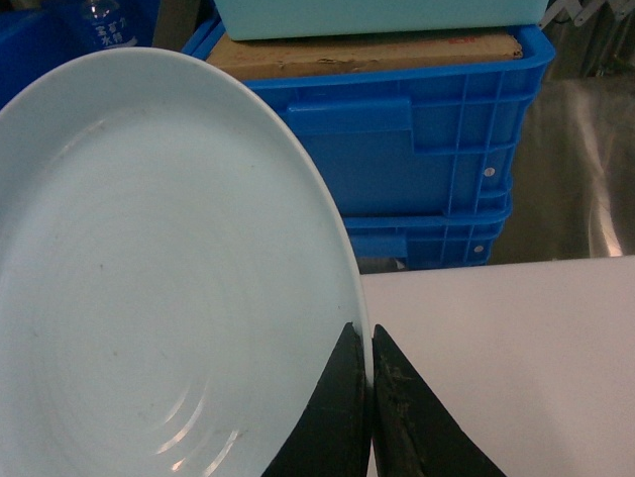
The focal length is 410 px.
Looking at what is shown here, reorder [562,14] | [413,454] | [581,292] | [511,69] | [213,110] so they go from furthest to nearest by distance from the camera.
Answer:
1. [562,14]
2. [581,292]
3. [511,69]
4. [213,110]
5. [413,454]

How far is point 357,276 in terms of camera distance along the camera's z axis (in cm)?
9.2

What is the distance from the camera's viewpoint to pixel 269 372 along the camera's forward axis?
0.11 m

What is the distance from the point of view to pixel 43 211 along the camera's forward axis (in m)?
0.15

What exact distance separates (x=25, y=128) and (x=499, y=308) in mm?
394

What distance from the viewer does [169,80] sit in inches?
4.80

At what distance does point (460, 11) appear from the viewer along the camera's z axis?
34.9 cm

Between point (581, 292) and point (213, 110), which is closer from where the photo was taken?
point (213, 110)

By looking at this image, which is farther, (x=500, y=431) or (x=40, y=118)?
(x=500, y=431)

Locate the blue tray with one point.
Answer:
[375,172]

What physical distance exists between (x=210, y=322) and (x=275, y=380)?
0.088ft

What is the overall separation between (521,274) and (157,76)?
403 mm

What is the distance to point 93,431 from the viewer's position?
13.5cm

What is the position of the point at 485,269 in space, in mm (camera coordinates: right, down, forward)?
(179, 33, 426)

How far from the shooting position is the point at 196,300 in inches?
4.92

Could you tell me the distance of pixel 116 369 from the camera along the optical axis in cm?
13.4

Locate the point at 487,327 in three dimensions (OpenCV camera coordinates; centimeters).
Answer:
(16.4, 8.7, 38.3)

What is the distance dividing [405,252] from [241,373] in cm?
34.7
